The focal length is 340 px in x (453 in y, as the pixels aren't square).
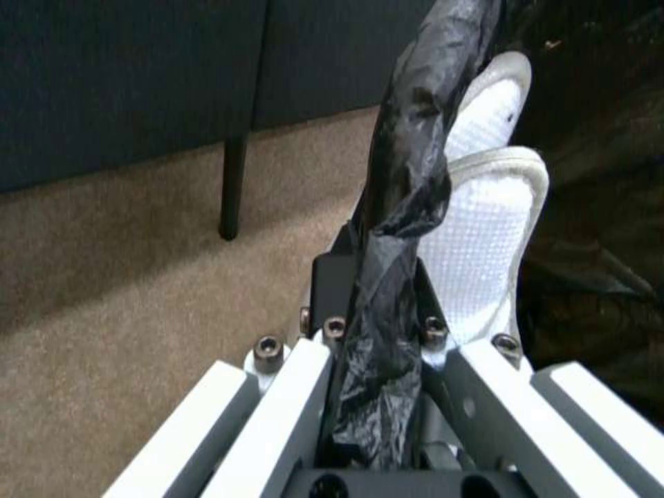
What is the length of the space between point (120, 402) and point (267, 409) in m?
0.39

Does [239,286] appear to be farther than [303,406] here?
Yes

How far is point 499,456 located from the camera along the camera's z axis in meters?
0.07

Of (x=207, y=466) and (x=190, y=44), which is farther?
(x=190, y=44)

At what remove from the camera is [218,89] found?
275 mm

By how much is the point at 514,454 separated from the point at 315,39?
0.29 metres

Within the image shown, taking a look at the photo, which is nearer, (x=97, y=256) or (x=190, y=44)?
(x=190, y=44)

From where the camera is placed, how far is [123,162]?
0.889 ft

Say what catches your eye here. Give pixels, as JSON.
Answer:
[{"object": "black liner bag", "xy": [394, 227]}]

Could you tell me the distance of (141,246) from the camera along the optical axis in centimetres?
44.7

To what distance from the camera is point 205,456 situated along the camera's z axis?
66 millimetres

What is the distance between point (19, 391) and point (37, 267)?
0.11 meters

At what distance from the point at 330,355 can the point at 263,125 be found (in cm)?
27.6

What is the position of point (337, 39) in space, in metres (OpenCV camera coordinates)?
(0.007, -0.140, 0.311)

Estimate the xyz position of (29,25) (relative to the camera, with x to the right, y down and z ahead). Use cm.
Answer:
(-16.5, -8.9, 18.6)

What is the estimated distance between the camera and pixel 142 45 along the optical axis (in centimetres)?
22.2

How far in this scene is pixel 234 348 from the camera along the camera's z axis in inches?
17.25

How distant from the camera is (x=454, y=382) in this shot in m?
0.09
